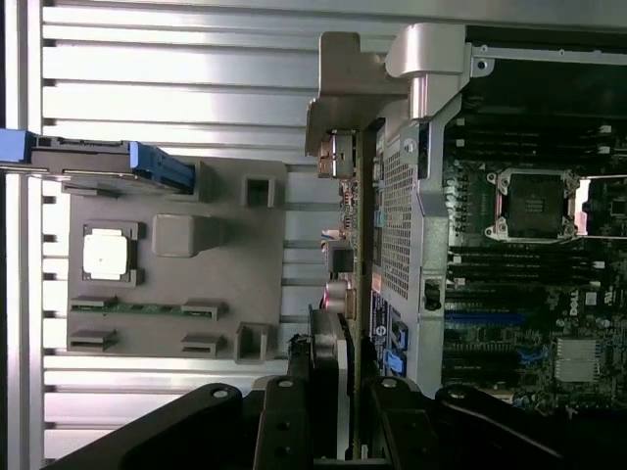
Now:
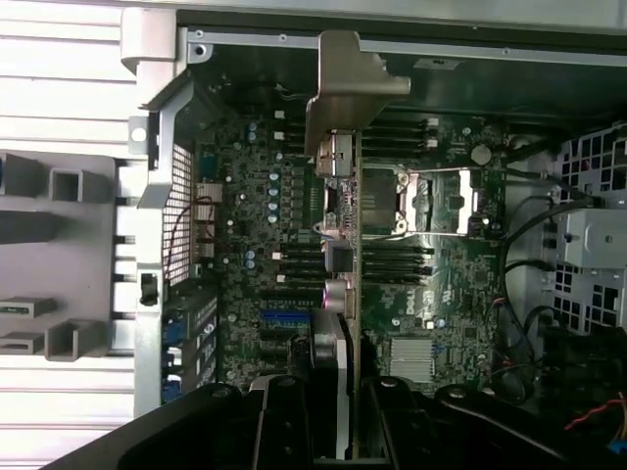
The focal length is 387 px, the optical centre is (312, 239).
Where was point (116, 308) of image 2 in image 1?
[283, 312]
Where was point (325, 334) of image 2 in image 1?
on the gripper
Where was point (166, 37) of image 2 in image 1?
[455, 52]
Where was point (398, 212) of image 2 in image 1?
[564, 217]
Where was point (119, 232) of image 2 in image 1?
[287, 237]
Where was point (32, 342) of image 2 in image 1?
[215, 345]
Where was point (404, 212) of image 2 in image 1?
[572, 217]
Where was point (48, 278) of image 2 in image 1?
[220, 282]
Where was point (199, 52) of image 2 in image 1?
[480, 66]
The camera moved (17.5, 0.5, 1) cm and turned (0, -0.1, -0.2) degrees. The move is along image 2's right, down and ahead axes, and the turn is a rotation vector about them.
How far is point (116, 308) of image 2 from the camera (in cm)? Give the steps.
In image 1: (283, 312)
Lens distortion: small
Corrected for the turn = (283, 312) rotated by (0, 0.1, 0.2) degrees = (283, 312)
Shift in x = 283 - 116 = 167 px
Pixels from centre = 283 - 312 = -29 px
Depth = (focal length * move right - pixels from centre * move ahead) / shift = (387 * 17.5 - (-29) * 1) / 167 = (6772.5 - (-29)) / 167 = 6801.5 / 167 = 40.7 cm
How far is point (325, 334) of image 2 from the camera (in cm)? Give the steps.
In image 1: it moves with the camera, so can't triangulate
Depth by eye ≈ 13.4 cm
